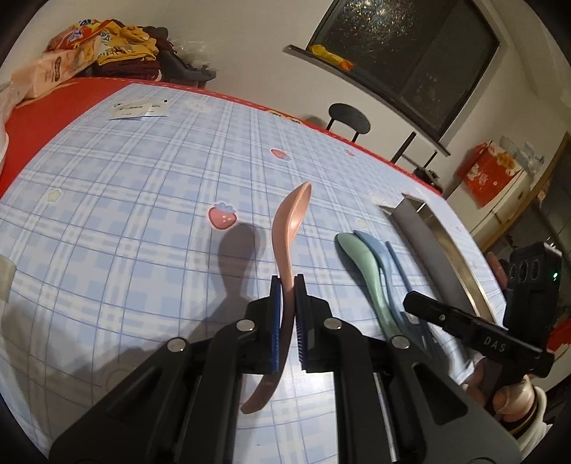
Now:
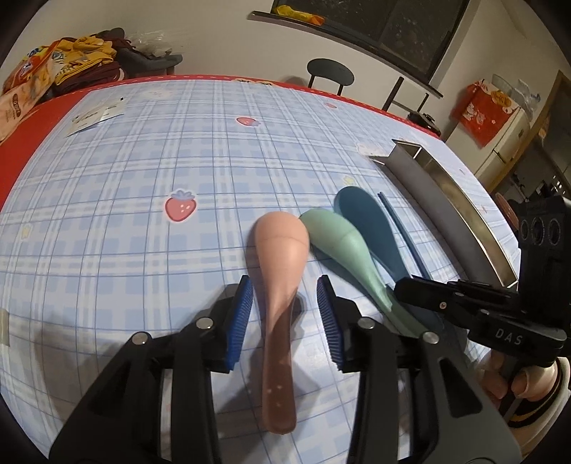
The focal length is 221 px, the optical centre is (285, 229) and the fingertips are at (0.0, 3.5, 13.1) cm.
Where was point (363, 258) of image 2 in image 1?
[374, 273]
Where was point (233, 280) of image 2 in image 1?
[265, 289]
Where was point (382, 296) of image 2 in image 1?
[383, 312]
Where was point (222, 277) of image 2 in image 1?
[256, 284]
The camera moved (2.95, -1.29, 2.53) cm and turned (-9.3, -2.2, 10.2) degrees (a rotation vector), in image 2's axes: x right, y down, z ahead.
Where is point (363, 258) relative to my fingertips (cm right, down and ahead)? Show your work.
Same point in image 1: (374, 273)
Lens distortion: too large to triangulate
Depth ≈ 14.7 cm
Right of the camera ≈ 5.5 cm
Down from the camera ≈ 2.0 cm
From the fingertips = (right, down, depth) - fingertips = (5.5, 2.0, 14.7) - (0.0, 3.5, 13.1) = (5.5, -1.5, 1.6) cm
Between the fingers? no
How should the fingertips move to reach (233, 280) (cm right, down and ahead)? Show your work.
Same point in image 1: (265, 289)
Lens distortion: small
Corrected for the turn = (265, 289) rotated by (9.3, 2.2, -10.2) degrees = (281, 254)
Disparity in x = 281 - 233 = 48 px
Pixels from centre = 281 - 285 = -4 px
Depth = (focal length · move right - pixels from centre · move ahead) / disparity = (221 · 2.95 - (-4) · 2.53) / 48 = (651.95 - (-10.12)) / 48 = 662.07 / 48 = 13.8 cm
Right of the camera ≈ -3.4 cm
Down from the camera ≈ 3.3 cm
From the fingertips = (right, down, depth) - fingertips = (-3.4, 3.3, 13.8) - (0.0, 3.5, 13.1) = (-3.4, -0.2, 0.7) cm
Between the fingers? maybe
